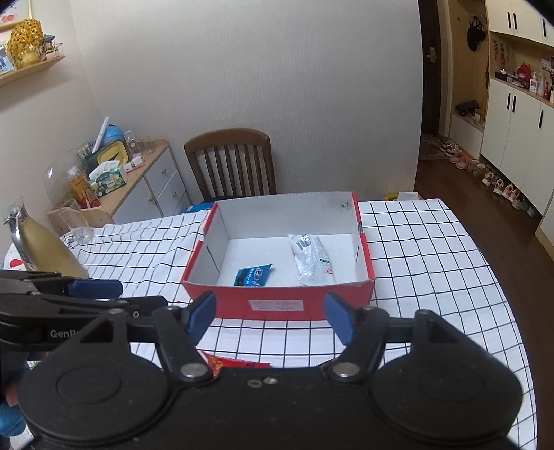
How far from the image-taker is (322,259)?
45.1 centimetres

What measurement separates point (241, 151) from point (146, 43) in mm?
731

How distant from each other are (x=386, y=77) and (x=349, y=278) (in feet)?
3.281

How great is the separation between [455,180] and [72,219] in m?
2.654

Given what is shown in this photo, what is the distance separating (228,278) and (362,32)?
3.610 ft

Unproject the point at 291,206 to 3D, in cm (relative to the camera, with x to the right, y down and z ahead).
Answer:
(3.8, -5.8, 50.5)

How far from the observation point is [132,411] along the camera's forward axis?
3.8cm

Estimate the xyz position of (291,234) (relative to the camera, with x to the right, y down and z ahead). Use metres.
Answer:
(0.042, -0.004, 0.549)

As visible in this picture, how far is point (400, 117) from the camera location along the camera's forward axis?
1.048 m

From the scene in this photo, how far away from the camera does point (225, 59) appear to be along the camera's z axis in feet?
2.988

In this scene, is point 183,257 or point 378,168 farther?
point 378,168

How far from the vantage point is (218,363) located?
315 millimetres

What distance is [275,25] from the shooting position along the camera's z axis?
2.638 ft

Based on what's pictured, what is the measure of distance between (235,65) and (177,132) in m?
0.437

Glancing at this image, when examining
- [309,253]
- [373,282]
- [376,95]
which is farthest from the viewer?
[376,95]

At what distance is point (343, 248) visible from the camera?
0.504 m

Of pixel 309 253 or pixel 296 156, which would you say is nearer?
pixel 309 253

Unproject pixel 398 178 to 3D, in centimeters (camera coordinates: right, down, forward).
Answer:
(69.9, -31.6, 127.4)

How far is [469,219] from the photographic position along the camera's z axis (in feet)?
4.914

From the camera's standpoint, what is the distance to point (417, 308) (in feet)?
1.231

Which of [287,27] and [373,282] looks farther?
[287,27]

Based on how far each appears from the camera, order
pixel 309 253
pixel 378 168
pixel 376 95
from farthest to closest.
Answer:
pixel 378 168
pixel 376 95
pixel 309 253

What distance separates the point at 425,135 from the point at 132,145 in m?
2.962
